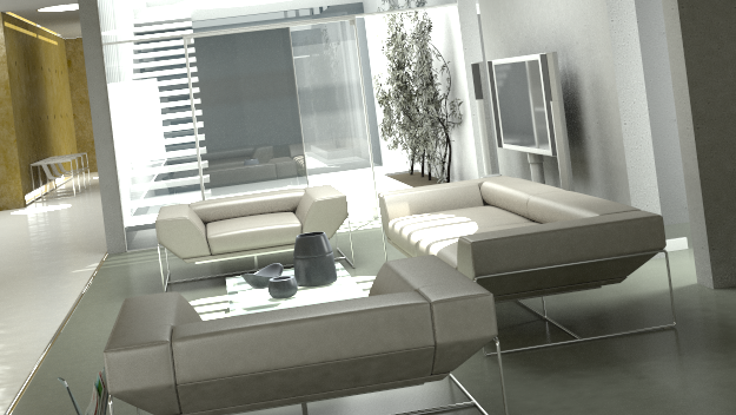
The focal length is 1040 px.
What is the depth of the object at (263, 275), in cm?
664.1
